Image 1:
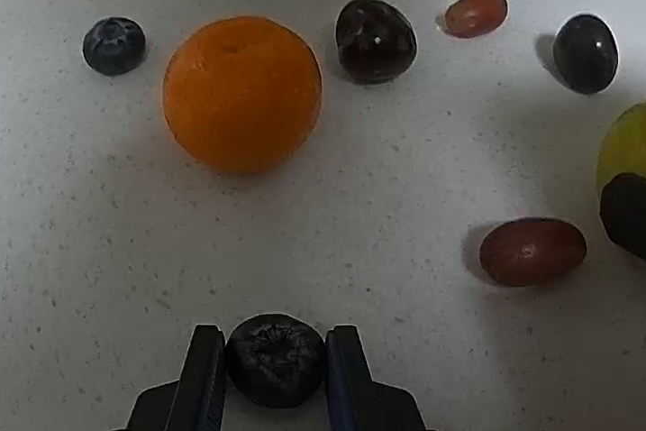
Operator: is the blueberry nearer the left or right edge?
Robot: left
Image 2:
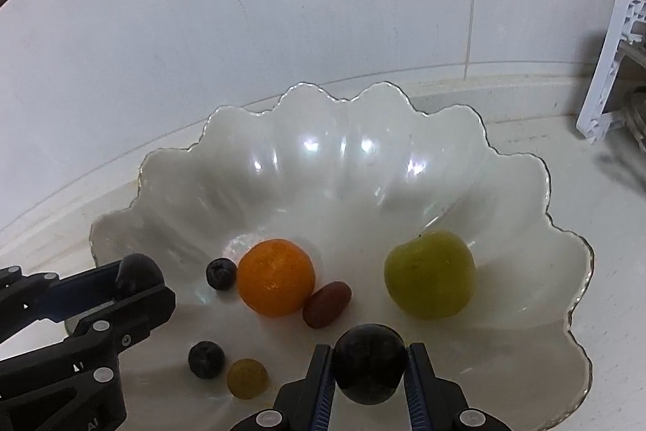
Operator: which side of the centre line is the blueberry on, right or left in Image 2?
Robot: left
